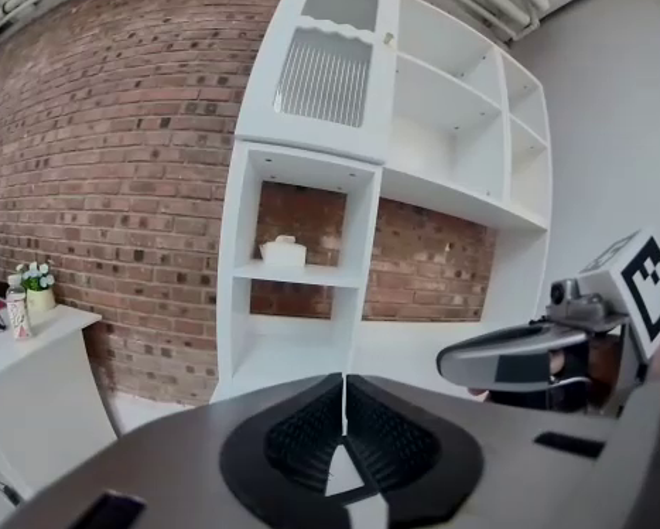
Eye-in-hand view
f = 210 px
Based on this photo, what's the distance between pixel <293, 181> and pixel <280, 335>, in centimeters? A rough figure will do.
48
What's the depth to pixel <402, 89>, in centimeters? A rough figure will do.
53
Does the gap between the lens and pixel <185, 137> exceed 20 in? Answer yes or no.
Yes.
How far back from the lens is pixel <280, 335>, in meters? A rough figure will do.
0.66
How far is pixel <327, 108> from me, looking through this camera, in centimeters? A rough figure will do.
38
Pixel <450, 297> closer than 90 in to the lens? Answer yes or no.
Yes.
